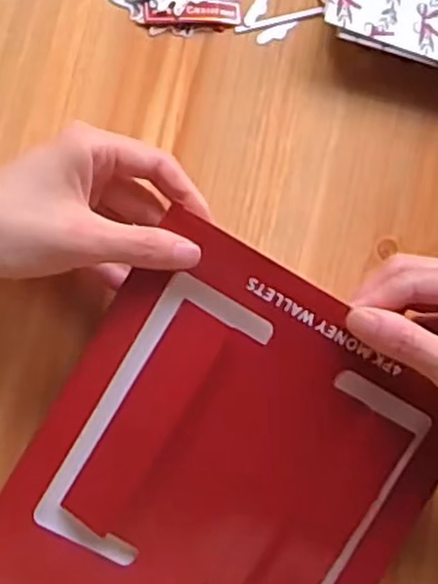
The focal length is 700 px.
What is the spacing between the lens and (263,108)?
0.42 meters

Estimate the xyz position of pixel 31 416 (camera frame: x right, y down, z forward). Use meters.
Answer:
(-0.100, 0.066, 0.368)

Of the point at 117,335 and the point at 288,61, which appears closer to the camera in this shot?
the point at 117,335

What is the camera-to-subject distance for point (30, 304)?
0.37m

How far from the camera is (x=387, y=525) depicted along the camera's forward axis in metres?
0.39

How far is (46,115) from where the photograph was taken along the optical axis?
15.20 inches

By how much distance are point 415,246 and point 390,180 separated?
0.138 ft

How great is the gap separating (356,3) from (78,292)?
23.2 centimetres

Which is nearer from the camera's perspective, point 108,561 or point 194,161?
point 108,561

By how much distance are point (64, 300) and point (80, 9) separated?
0.17 meters

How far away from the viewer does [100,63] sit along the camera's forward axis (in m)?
0.40

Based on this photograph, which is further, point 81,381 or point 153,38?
point 153,38

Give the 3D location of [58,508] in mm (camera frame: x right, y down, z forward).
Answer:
(-81, 110, 354)

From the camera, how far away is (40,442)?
0.35 meters

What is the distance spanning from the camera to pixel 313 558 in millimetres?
383

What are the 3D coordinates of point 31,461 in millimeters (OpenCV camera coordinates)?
(-93, 84, 346)

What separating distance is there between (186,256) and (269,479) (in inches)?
4.98

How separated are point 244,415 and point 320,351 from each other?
1.99 inches

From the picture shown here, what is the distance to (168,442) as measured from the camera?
354 mm

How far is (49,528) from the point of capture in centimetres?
35.2

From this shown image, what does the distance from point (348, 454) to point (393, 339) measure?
0.07 meters
